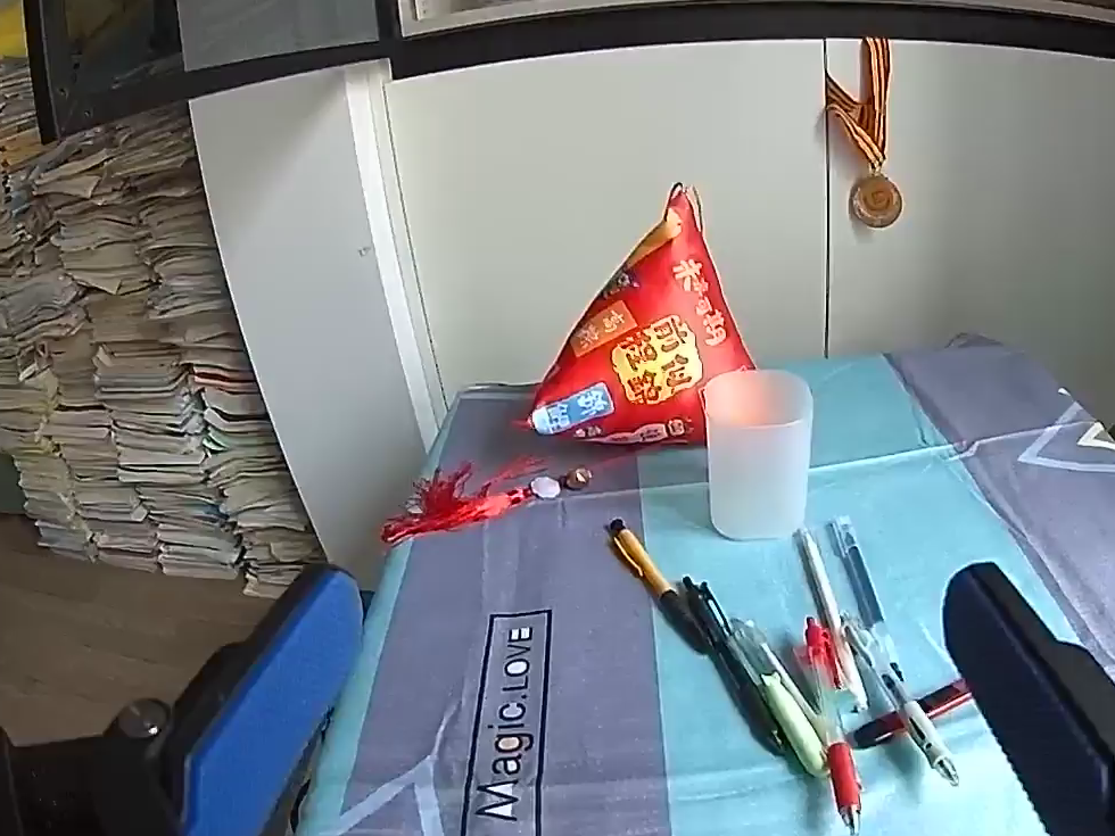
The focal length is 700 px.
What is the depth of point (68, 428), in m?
1.003
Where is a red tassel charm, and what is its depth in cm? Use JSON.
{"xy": [439, 502], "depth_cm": 50.9}
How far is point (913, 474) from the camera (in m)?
0.503
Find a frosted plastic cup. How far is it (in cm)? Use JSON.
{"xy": [743, 497], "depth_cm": 44.3}
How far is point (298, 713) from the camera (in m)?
0.083
